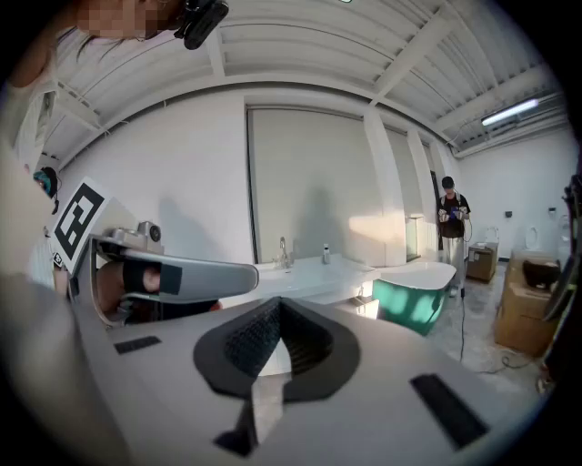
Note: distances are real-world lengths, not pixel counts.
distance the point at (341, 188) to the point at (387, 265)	106 centimetres
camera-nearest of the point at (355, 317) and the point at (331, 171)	the point at (355, 317)
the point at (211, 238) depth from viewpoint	101 centimetres
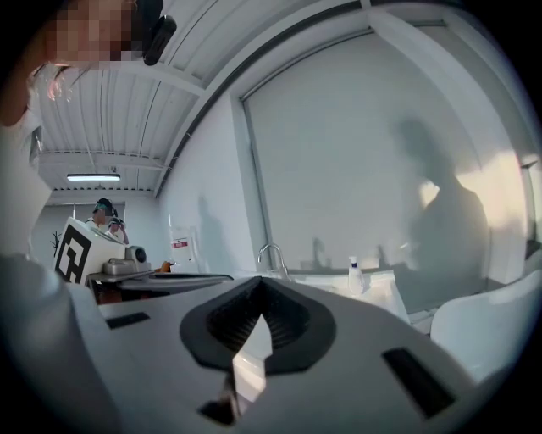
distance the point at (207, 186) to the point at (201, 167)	30 centimetres
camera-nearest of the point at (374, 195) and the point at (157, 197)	the point at (374, 195)
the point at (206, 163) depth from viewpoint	122 centimetres
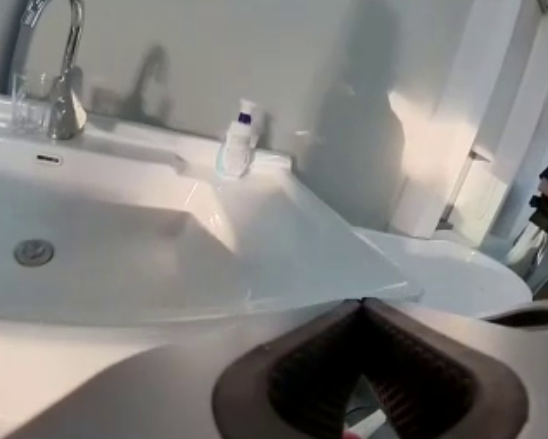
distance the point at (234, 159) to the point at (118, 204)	23 centimetres
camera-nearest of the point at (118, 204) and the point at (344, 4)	the point at (118, 204)
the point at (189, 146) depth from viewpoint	56 centimetres
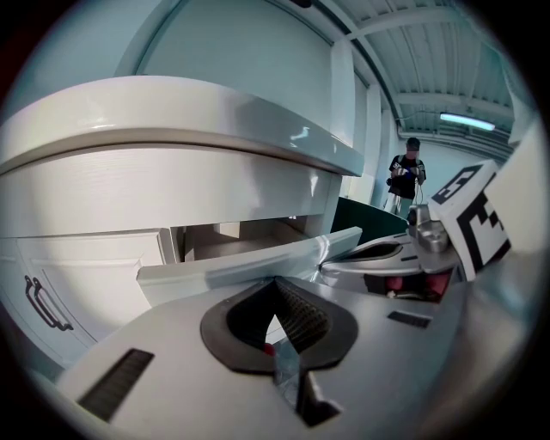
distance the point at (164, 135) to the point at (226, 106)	7 centimetres
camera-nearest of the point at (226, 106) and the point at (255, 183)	the point at (226, 106)
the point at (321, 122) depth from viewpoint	95 centimetres
